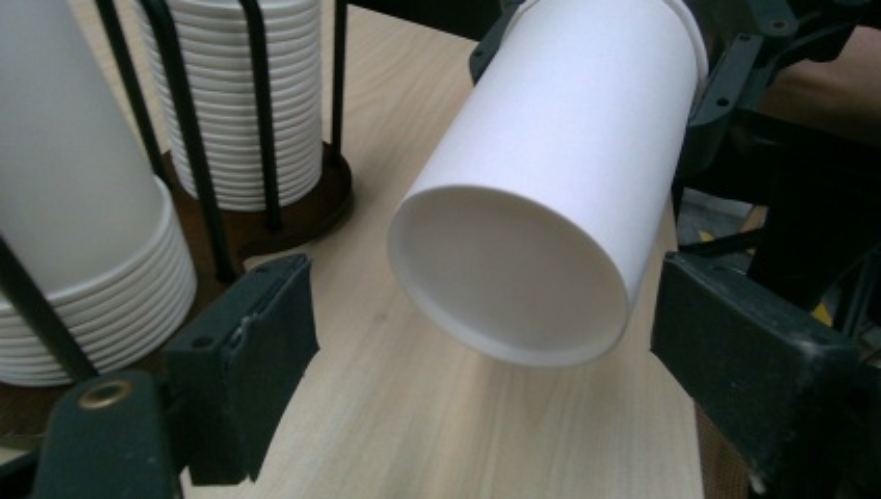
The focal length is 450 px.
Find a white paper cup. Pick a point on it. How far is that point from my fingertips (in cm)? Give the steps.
Where the fingertips would meet: pixel (481, 275), depth ~ 11.2 cm
White paper cup: pixel (526, 217), depth ~ 8.2 cm
Forward = object depth - fingertip depth = 8.2 - 11.2 = -3.0 cm
Right of the fingertips ~ 0.5 cm
Down from the fingertips ~ -1.2 cm
Total distance = sqrt(forward**2 + right**2 + down**2) = sqrt((-3.0)**2 + 0.5**2 + (-1.2)**2) = 3.3 cm
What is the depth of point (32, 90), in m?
0.105
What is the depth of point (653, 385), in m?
0.211
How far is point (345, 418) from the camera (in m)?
0.174
